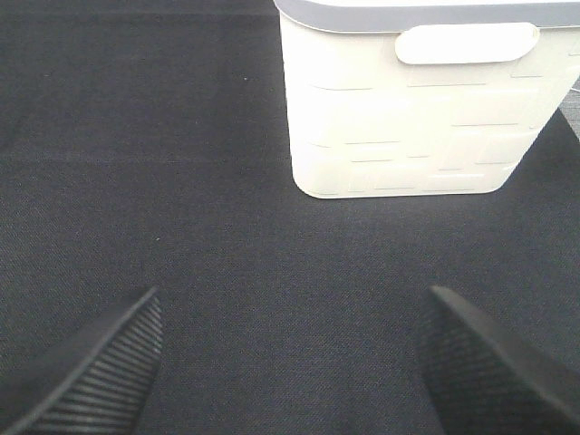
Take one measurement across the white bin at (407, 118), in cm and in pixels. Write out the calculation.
Real span ≈ 19.7 cm
Edge pixels: (286, 99), (563, 99)
Apparent span = 563 - 286 = 277 px
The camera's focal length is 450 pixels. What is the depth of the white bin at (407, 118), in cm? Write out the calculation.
Distance from the camera = focal length × real span / apparent span = 450 × 19.7 / 277 = 32.0 cm
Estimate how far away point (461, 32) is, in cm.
26.6
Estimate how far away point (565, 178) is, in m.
0.44
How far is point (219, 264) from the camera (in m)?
0.38
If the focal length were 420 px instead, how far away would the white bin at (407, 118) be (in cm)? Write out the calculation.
Distance from the camera = focal length × real span / apparent span = 420 × 19.7 / 277 = 29.9 cm
